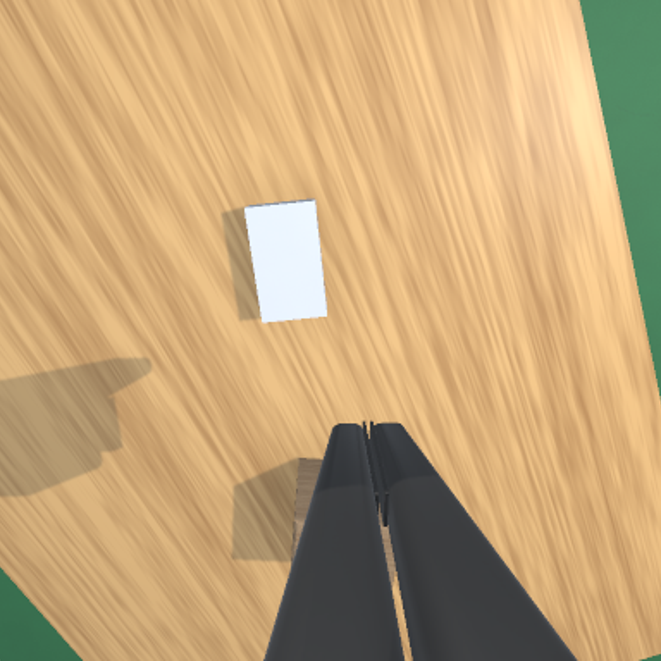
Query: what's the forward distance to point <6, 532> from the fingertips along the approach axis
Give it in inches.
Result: 5.0in
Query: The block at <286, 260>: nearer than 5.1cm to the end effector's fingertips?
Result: no
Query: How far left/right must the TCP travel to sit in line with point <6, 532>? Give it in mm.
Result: 193mm to the left
